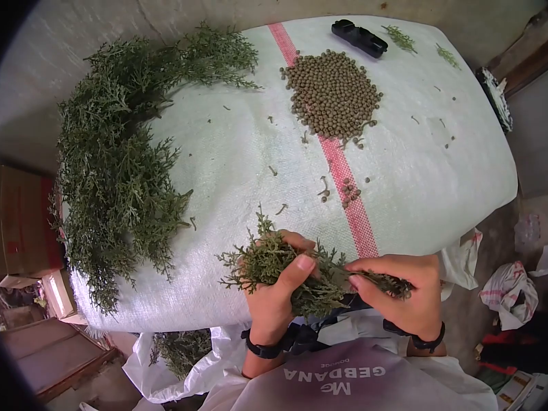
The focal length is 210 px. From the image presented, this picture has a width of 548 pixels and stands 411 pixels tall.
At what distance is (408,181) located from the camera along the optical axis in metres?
0.269

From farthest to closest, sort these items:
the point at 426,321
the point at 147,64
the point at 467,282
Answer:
the point at 467,282, the point at 147,64, the point at 426,321

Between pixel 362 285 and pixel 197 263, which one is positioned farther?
pixel 197 263

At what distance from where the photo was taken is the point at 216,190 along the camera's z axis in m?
0.286

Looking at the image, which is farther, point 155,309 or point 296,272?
point 155,309

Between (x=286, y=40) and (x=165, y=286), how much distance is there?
18.51 inches

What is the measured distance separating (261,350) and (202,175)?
0.256 meters

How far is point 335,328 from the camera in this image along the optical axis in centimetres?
34.1

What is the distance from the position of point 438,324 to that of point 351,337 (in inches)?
7.78

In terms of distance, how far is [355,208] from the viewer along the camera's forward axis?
0.271 metres

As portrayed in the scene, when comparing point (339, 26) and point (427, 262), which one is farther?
point (339, 26)

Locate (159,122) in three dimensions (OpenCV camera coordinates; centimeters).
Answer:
(-20.3, -14.1, 30.7)

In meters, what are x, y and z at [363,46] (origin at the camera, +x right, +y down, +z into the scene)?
(0.161, -0.298, 0.284)

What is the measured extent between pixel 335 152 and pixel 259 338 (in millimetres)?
271

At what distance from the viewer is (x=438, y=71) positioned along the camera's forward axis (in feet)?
0.937

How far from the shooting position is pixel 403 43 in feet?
0.940

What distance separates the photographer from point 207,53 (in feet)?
0.937

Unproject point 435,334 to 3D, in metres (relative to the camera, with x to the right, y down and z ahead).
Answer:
(0.203, 0.171, 0.171)

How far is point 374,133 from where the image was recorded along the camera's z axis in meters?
0.280

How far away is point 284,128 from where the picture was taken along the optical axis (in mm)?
289

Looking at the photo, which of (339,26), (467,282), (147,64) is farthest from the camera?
(467,282)

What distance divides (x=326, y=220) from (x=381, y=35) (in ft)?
1.364

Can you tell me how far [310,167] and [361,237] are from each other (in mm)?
119
